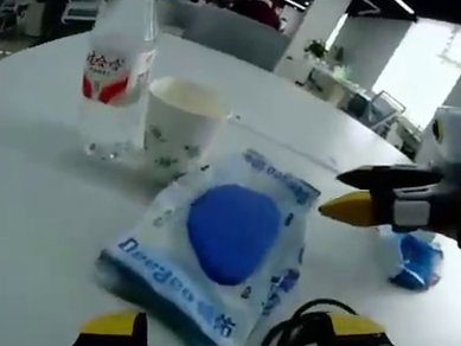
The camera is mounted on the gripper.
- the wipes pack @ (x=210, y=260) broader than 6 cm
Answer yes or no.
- Yes
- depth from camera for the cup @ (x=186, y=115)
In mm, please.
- 178 mm
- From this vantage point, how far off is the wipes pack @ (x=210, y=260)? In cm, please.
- 18.0 cm
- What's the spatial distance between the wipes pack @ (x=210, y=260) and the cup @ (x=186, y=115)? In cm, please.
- 10.9 cm
